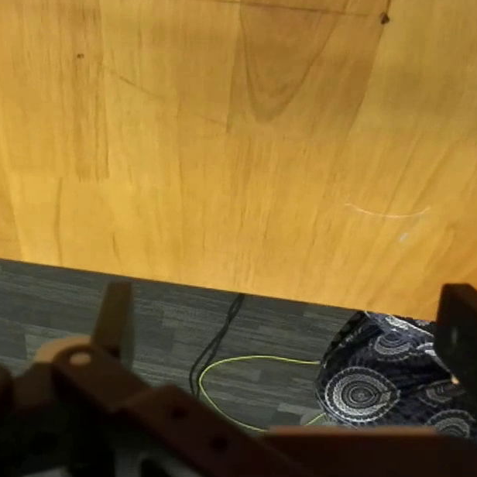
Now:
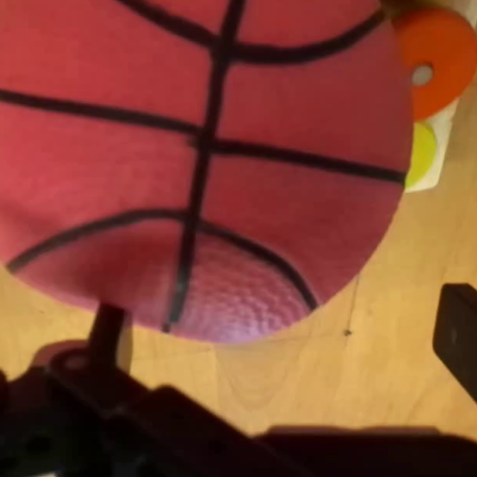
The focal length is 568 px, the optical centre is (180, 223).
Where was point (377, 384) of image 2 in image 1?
[402, 121]
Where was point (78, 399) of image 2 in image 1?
on the gripper
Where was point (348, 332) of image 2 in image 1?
[385, 20]
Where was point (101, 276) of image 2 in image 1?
moved
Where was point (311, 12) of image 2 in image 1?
out of view
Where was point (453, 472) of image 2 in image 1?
on the gripper
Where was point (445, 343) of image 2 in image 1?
on the gripper
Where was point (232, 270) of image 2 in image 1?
out of view
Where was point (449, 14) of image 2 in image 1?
out of view
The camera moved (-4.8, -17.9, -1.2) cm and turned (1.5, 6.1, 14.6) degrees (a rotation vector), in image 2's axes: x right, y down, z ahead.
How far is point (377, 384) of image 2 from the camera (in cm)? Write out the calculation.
Match in image 1: (402, 121)
Lens distortion: small
With the camera's turn undone = (402, 121) rotated by (-1.5, -6.1, -14.6) degrees = (305, 96)
Shift in y = 96 − 384 = -288 px
Pixels from centre = 96 − 223 = -127 px
Depth = (focal length × move down − pixels from centre × move ahead) / shift = (568 × (-17.9) − (-127) × (-1.2)) / (-288) = (-10167.2 − 152.4) / (-288) = -10319.6 / (-288) = 35.8 cm
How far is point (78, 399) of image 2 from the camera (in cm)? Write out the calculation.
Match in image 1: it moves with the camera, so can't triangulate
Depth ≈ 10.4 cm
